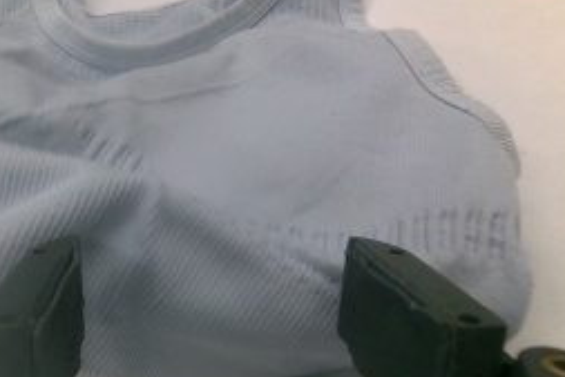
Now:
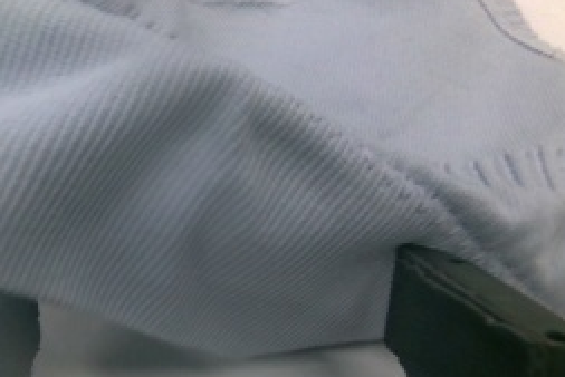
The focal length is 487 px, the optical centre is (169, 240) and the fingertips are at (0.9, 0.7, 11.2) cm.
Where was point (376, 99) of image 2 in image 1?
[296, 176]
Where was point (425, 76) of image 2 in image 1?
[345, 147]
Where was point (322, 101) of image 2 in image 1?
[246, 185]
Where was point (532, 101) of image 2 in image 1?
[439, 160]
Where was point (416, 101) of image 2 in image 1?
[334, 173]
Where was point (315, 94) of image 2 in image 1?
[242, 178]
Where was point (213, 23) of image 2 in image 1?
[170, 117]
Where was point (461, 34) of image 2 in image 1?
[384, 100]
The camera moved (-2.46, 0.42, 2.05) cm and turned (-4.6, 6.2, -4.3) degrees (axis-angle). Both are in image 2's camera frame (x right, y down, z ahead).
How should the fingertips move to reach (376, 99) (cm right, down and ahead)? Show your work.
Match in image 1: (296, 176)
Lens distortion: small
With the camera's turn undone = (296, 176) rotated by (4.6, -6.2, 4.3) degrees = (248, 145)
Shift in x = 248 - 376 = -128 px
Pixels from centre = 248 - 169 = 79 px
Depth = (focal length * move right - pixels from centre * move ahead) / shift = (487 * (-2.46) - 79 * 2.05) / (-128) = (-1198.02 - 161.95) / (-128) = -1359.97 / (-128) = 10.6 cm
Right of the camera = (x - centre x) * depth / focal length = (376 - 169) * 10.6 / 487 = 4.5 cm
Down from the camera = (y - centre y) * depth / focal length = (99 - 240) * 10.6 / 487 = -3.1 cm
From the fingertips = (right, down, depth) - fingertips = (4.5, -3.1, 10.6) - (0.9, 0.7, 11.2) = (3.6, -3.8, -0.6) cm
Between the fingers? no
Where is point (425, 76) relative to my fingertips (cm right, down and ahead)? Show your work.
Match in image 1: (345, 147)
Lens distortion: small
With the camera's turn undone = (345, 147) rotated by (4.6, -6.2, 4.3) degrees = (298, 121)
Shift in x = 298 - 425 = -127 px
Pixels from centre = 298 - 169 = 129 px
Depth = (focal length * move right - pixels from centre * move ahead) / shift = (487 * (-2.46) - 129 * 2.05) / (-127) = (-1198.02 - 264.45) / (-127) = -1462.47 / (-127) = 11.5 cm
Right of the camera = (x - centre x) * depth / focal length = (425 - 169) * 11.5 / 487 = 6.0 cm
Down from the camera = (y - centre y) * depth / focal length = (76 - 240) * 11.5 / 487 = -3.9 cm
From the fingertips = (right, down, depth) - fingertips = (6.0, -3.9, 11.5) - (0.9, 0.7, 11.2) = (5.1, -4.6, 0.3) cm
Between the fingers? no
